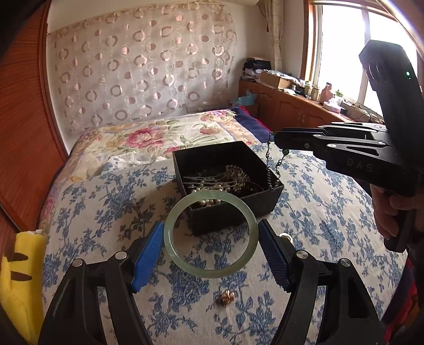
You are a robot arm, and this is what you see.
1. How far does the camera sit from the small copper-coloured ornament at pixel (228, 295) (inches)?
About 5.7 inches
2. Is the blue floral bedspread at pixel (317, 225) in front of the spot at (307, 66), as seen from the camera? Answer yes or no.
Yes
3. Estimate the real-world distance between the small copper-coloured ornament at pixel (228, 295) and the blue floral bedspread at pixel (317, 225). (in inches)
About 7.1 inches
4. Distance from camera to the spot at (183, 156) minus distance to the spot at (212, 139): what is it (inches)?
About -29.1 inches
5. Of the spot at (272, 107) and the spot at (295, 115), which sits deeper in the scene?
The spot at (272, 107)
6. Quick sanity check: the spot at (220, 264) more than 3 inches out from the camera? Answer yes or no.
Yes
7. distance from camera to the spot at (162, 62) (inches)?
About 57.9 inches
